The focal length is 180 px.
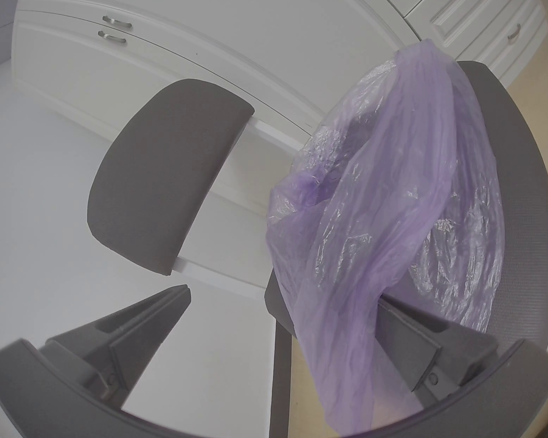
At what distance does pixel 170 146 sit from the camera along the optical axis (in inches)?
10.92

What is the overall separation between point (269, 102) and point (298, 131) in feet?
0.388

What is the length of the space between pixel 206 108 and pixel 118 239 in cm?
28.9

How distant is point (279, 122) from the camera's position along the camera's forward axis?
0.462 m

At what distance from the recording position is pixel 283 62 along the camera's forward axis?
33.5cm

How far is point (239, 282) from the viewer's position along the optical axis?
32.8 cm

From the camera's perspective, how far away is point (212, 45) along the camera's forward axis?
29.9cm

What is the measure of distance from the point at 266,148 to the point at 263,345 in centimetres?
78.8

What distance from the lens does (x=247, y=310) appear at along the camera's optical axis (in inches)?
29.91

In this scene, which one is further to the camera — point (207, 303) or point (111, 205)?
point (207, 303)

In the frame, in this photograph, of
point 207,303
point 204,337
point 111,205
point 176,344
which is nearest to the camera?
point 111,205

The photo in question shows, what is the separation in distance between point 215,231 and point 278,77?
698 mm

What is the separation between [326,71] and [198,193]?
40.6 centimetres

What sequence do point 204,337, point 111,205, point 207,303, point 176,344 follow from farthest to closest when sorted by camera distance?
point 207,303 > point 204,337 > point 176,344 > point 111,205

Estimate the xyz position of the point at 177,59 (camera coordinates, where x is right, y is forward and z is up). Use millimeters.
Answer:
(-242, 317, 393)

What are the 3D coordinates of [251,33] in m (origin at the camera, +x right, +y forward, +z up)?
(-0.049, 0.281, 0.410)

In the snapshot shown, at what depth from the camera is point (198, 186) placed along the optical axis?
0.985 feet

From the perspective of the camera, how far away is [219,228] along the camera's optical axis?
871mm

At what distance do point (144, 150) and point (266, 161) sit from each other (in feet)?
1.226

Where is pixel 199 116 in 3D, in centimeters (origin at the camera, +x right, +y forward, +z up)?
(-14.4, 30.0, 19.5)

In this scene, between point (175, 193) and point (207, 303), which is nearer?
point (175, 193)

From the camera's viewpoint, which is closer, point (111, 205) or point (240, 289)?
point (111, 205)

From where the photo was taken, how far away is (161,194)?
267mm
